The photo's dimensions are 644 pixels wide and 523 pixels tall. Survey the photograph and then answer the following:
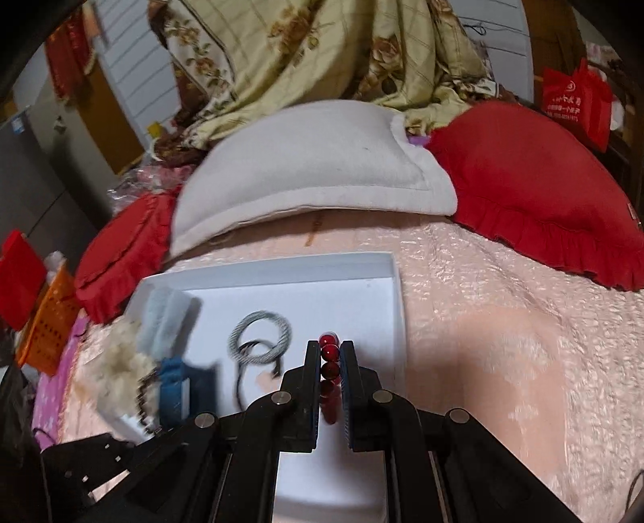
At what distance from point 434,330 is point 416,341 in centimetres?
1.7

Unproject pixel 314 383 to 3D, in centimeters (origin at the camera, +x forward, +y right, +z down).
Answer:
(8.6, -0.4, 3.6)

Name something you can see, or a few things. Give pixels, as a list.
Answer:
- orange basket (48, 326)
- red bead bracelet (329, 366)

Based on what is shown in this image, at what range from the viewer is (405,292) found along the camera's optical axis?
0.212 meters

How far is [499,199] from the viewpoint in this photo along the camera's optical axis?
21.1 centimetres

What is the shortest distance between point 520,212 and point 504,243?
4.2cm

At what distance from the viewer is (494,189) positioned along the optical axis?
0.702 ft

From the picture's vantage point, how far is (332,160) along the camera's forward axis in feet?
0.758

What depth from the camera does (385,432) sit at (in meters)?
0.066

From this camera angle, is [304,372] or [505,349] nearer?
[304,372]

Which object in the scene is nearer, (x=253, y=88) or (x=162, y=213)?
(x=162, y=213)

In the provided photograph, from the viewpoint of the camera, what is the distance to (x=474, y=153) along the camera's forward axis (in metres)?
0.231

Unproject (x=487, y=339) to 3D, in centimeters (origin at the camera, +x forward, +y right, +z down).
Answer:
(15.9, 12.6, 4.1)

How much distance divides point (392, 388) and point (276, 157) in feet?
0.847

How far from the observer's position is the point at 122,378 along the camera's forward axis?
19.3 cm

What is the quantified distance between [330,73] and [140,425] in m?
0.771

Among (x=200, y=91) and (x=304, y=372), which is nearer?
(x=304, y=372)

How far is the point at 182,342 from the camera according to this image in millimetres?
244
